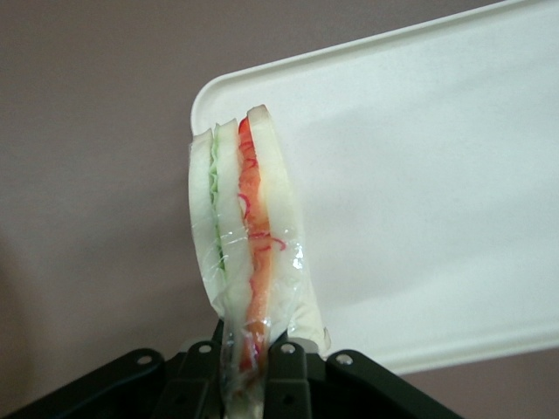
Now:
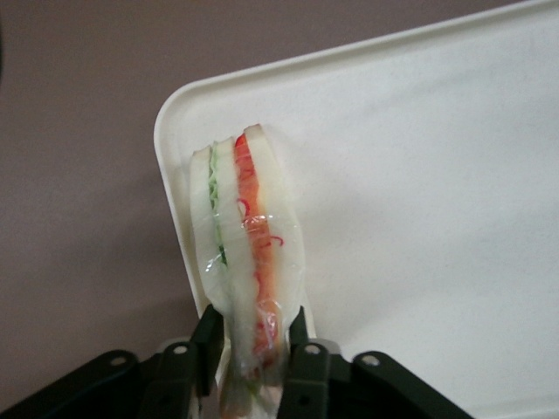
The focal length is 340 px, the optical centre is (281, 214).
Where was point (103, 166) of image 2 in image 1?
[148, 145]
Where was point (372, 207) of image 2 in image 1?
[366, 174]
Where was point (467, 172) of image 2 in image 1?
[443, 144]
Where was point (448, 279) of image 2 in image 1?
[428, 232]
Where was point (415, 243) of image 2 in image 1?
[401, 203]
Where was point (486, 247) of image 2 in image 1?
[458, 205]
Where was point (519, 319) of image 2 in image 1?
[485, 263]
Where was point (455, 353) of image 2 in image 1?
[434, 291]
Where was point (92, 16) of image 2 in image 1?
[137, 23]
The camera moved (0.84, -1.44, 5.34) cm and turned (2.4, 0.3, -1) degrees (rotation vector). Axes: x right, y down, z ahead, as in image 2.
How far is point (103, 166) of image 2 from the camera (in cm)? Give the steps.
In image 1: (148, 145)
Lens distortion: small
Corrected for the turn = (148, 145) rotated by (-2.4, -0.3, 1) degrees = (148, 157)
Shift in x = 148 - 103 = 45 px
Pixels from centre = 148 - 281 = -133 px
Depth = (focal length · move right - pixels from centre · move ahead) / shift = (340 · 0.84 - (-133) · 5.34) / 45 = (285.6 - (-710.22)) / 45 = 995.82 / 45 = 22.1 cm
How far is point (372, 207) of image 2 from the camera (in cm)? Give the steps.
In image 1: (366, 174)
Lens distortion: small
Corrected for the turn = (366, 174) rotated by (-2.4, -0.3, 1) degrees = (364, 190)
Shift in y = 190 - 207 = -17 px
Pixels from centre = 190 - 214 = -24 px
Depth = (focal length · move down - pixels from centre · move ahead) / shift = (340 · (-1.44) - (-24) · 5.34) / (-17) = (-489.6 - (-128.16)) / (-17) = -361.44 / (-17) = 21.3 cm
